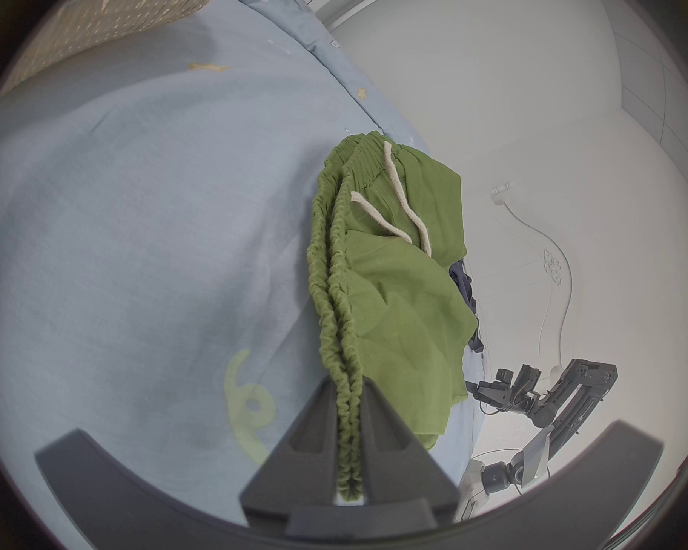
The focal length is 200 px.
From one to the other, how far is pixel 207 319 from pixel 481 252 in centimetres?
145.9

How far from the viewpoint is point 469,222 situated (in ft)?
4.14

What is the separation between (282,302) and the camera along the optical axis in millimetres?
100

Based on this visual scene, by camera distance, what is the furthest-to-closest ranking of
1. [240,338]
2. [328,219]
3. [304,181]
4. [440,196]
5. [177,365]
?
[440,196] > [304,181] > [328,219] > [240,338] > [177,365]

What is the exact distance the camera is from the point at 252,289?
0.293 feet

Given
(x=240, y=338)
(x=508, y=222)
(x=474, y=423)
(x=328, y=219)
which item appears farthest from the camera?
(x=508, y=222)

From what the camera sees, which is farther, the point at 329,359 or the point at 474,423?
the point at 474,423

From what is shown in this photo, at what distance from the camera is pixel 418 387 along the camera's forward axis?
11.4 centimetres

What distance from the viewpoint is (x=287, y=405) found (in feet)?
0.28

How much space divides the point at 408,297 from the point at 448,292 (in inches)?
3.17

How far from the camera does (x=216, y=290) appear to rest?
0.07 meters

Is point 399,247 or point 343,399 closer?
point 343,399

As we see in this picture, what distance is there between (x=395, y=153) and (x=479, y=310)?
1.23m

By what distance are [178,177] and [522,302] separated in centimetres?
137.9

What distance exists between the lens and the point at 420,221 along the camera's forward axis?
170 mm

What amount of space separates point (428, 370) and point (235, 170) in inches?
7.18

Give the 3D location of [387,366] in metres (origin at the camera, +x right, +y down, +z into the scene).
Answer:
(0.027, 0.056, 0.111)

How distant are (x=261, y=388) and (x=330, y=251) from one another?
0.08 meters

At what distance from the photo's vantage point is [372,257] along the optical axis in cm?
14.7

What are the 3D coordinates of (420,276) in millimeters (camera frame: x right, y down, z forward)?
(73, 1, 181)

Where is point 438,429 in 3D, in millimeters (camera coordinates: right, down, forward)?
(72, 120, 116)

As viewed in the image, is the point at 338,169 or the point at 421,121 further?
the point at 421,121

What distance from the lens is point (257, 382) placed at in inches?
3.04
